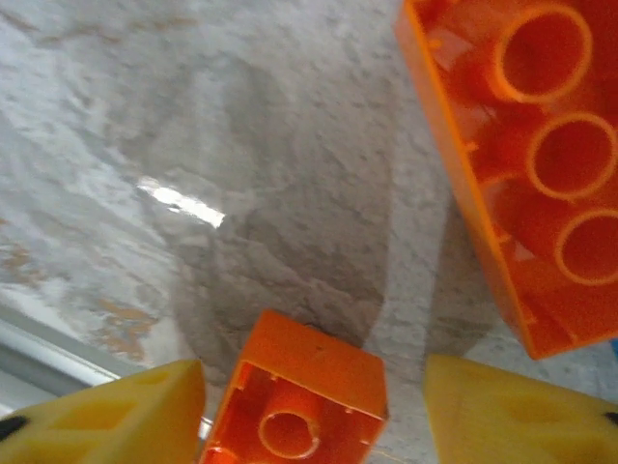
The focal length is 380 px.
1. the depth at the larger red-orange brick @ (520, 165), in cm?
6.0
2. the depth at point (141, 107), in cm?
8.5
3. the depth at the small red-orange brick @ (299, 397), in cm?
8.0
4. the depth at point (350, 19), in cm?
7.5
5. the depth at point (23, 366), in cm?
10.9
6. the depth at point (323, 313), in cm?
9.4
